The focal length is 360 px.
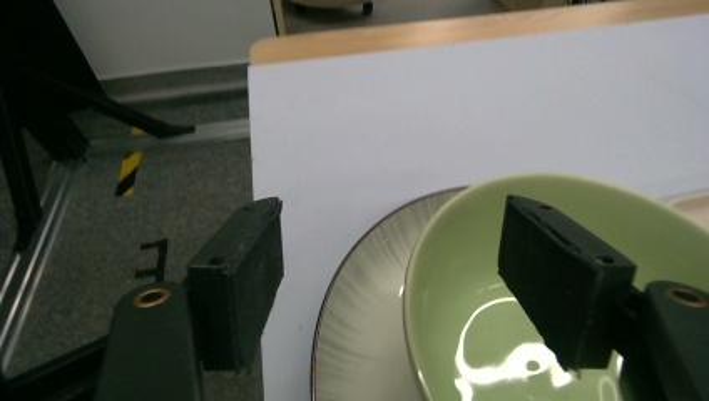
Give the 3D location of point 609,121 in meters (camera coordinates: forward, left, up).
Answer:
(0.282, -0.199, 0.062)

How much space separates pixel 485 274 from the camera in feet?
0.560

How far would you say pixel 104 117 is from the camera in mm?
1248

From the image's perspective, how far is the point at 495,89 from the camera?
309 millimetres

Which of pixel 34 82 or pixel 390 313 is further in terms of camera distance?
pixel 34 82

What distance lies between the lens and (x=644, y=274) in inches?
5.60

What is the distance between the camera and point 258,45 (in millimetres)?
398

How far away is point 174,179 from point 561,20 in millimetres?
1026

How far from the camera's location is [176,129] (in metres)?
1.178

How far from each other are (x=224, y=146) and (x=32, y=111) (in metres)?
0.496

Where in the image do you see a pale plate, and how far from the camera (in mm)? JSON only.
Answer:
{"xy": [368, 293], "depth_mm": 173}

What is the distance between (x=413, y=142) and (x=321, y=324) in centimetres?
16.0

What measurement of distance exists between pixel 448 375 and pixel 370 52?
323 millimetres

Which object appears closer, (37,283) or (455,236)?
(455,236)

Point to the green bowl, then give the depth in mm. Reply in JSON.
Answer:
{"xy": [465, 273], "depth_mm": 163}

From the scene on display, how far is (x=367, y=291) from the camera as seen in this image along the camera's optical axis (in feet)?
0.567

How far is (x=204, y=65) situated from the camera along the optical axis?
1.312m

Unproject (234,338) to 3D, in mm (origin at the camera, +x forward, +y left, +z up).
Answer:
(70, 23, -27)

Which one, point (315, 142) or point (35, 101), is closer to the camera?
point (315, 142)
